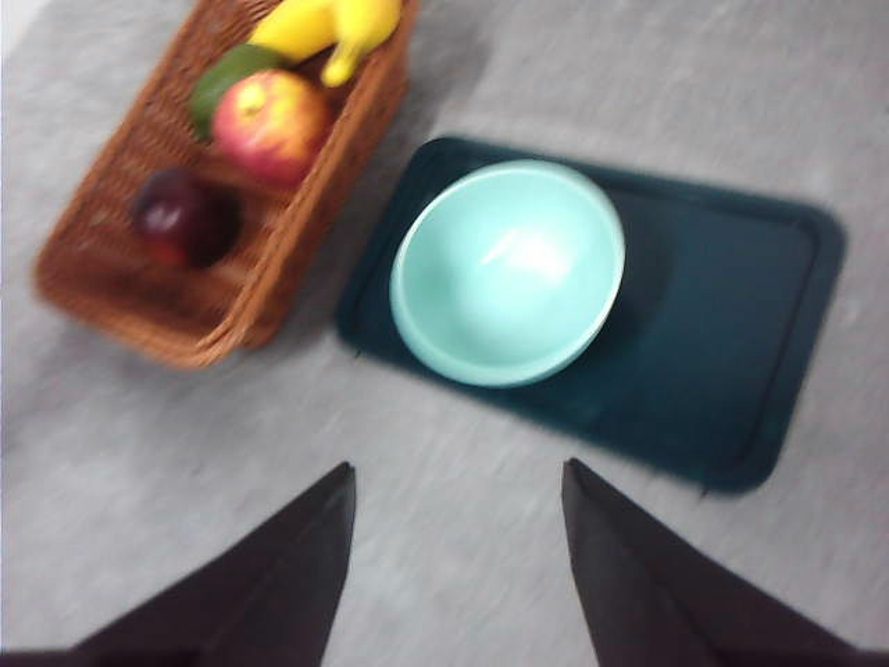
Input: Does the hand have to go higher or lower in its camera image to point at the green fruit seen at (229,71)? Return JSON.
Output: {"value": "up"}
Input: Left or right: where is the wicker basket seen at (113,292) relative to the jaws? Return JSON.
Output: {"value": "left"}
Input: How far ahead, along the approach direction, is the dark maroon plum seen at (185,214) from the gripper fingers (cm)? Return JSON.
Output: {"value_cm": 30.4}
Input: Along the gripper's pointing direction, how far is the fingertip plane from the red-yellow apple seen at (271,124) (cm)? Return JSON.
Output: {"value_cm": 30.8}
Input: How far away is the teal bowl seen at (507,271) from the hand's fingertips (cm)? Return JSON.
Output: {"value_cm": 26.0}
